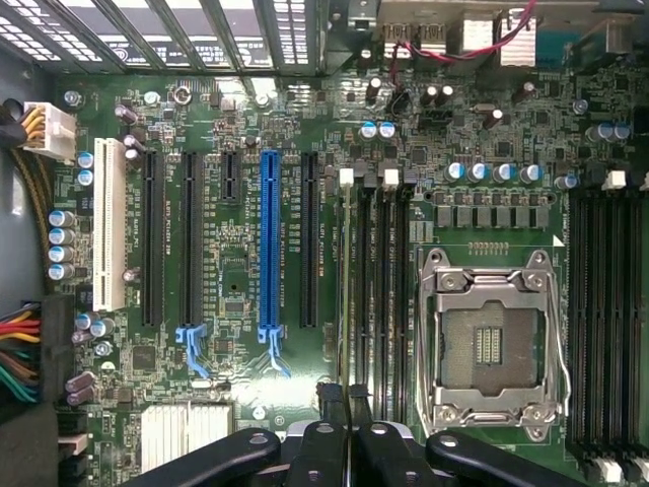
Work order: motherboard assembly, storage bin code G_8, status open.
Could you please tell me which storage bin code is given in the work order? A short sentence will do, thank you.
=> The storage bin code is G_8.
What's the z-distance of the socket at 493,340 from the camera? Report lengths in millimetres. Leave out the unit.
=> 211
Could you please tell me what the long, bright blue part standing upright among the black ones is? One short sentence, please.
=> It is an expansion card slot.
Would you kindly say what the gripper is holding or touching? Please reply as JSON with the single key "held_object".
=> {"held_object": "a thin, upright strip seen edge-on, which looks like a memory module"}
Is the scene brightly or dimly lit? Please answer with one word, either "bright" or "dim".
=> Bright
